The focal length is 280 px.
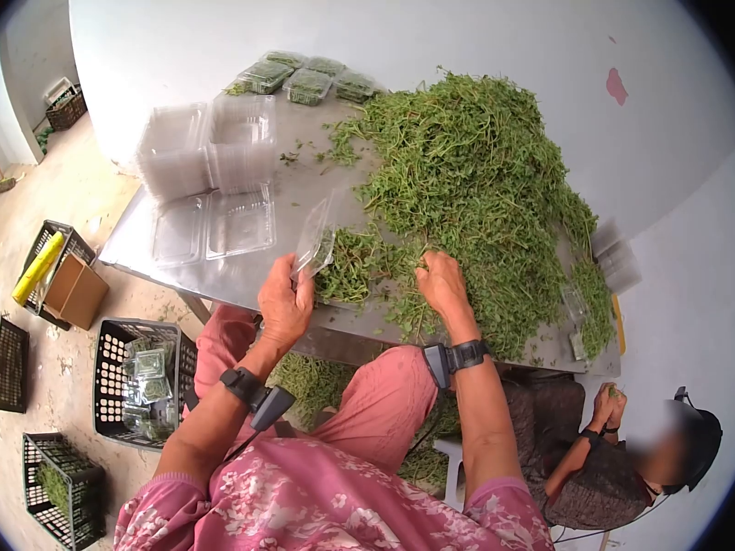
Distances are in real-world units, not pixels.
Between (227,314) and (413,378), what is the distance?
47.6 centimetres

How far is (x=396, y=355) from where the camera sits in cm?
43.6

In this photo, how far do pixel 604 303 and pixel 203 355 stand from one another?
116.1cm

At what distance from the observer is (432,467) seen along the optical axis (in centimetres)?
106.8

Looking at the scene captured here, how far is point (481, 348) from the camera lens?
0.366 meters

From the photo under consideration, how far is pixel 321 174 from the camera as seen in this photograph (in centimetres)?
55.2

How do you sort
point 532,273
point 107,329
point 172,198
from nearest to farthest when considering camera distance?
point 172,198
point 532,273
point 107,329

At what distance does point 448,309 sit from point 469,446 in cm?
20.8

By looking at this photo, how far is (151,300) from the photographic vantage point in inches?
39.96

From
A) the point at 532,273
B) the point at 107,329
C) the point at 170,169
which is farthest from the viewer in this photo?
the point at 107,329

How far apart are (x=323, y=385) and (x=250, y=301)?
2.613ft

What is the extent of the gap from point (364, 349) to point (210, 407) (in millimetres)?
888

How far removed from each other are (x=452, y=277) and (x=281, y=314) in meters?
0.255

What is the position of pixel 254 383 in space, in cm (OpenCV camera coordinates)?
(-14.4, 13.8, 32.2)

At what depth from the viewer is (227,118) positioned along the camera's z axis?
15.90 inches

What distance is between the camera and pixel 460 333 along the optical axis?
386 millimetres

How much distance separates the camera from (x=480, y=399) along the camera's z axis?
1.144 ft

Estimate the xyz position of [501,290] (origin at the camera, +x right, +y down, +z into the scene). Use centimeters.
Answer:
(28.4, 3.1, 55.2)

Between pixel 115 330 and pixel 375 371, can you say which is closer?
pixel 375 371

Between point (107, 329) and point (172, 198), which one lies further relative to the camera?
point (107, 329)

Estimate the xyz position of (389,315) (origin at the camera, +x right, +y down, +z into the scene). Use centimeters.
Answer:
(3.6, 6.6, 45.7)

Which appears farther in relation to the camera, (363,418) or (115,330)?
(115,330)

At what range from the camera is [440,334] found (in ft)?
1.553
